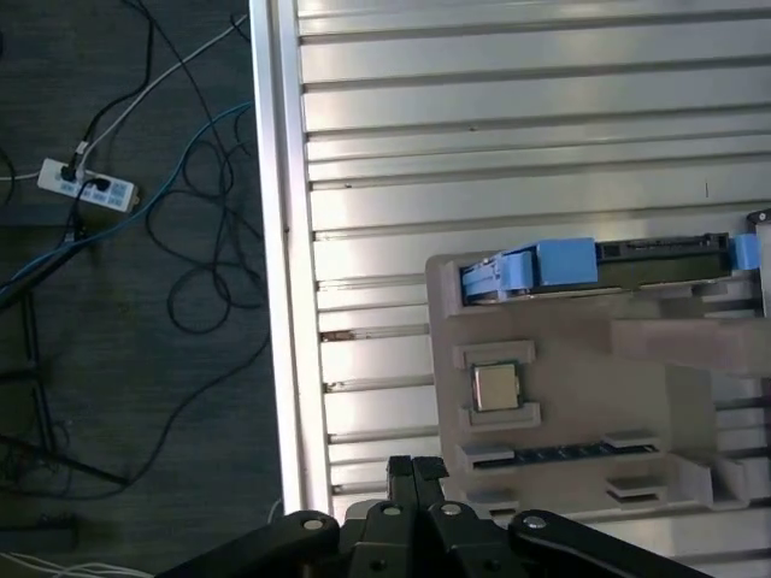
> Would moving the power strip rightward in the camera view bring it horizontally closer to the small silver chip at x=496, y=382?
yes
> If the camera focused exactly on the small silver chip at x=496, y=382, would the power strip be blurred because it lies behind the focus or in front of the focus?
behind the focus
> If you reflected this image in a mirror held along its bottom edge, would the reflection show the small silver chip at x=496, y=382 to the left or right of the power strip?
right
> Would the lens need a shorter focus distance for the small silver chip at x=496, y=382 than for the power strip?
yes
